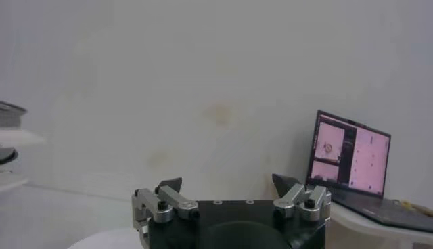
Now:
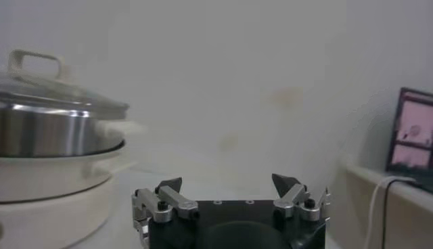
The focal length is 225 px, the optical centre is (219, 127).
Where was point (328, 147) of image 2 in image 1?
[257, 162]
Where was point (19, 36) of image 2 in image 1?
out of view
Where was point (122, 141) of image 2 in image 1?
[13, 153]
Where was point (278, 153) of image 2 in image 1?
[210, 168]
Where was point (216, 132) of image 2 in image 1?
[144, 144]
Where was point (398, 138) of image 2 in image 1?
[316, 155]
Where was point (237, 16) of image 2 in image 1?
[174, 27]
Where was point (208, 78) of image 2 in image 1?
[138, 87]
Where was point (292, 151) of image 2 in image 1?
[224, 166]
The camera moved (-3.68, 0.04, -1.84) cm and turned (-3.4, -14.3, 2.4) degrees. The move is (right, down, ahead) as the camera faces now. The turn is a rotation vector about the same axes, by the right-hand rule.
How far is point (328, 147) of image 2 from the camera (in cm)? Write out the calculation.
Same point in image 1: (257, 162)
Lens distortion: small
Without the rotation = (257, 162) rotated by (3.4, 14.3, -2.4) degrees = (319, 148)
Disparity in x = 319 - 328 = -9 px, too small to triangulate
Depth ≈ 72.2 cm
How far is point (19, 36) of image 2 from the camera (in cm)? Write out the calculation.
Same point in image 1: out of view, so can't triangulate
Depth ≈ 65.7 cm
